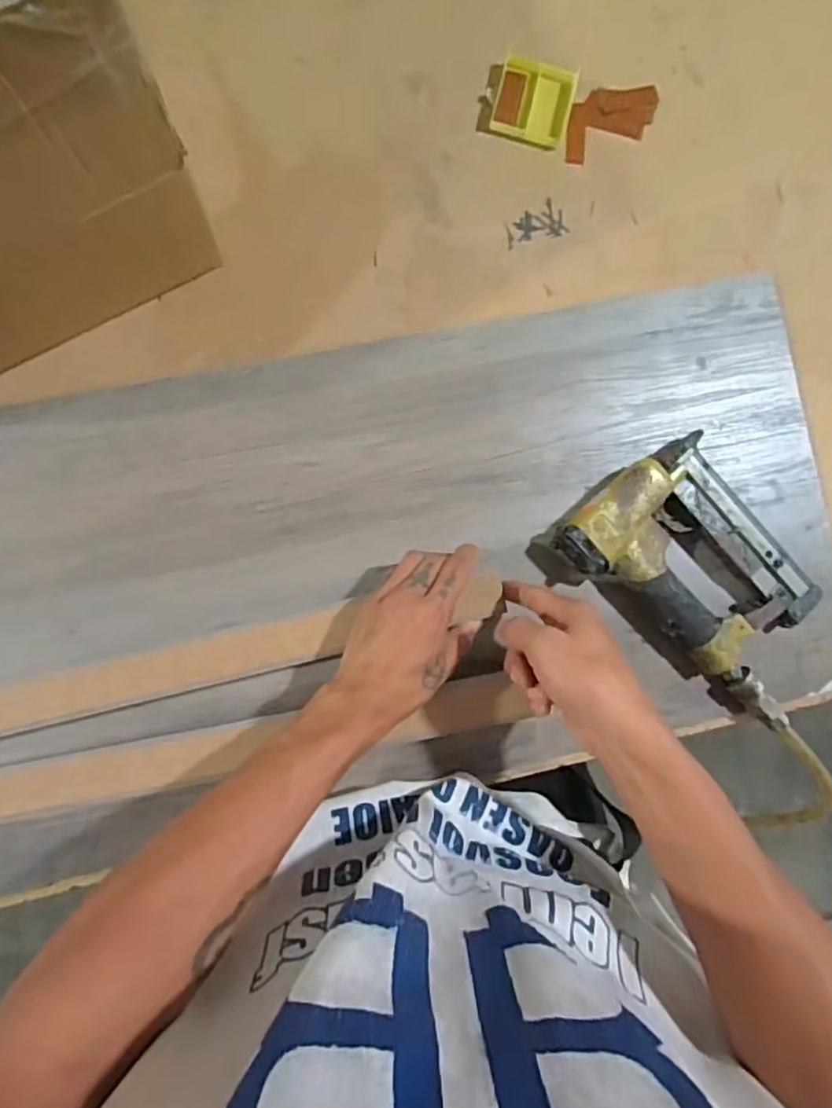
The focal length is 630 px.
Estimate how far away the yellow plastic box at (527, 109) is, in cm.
53.4
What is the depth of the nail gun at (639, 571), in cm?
51.8
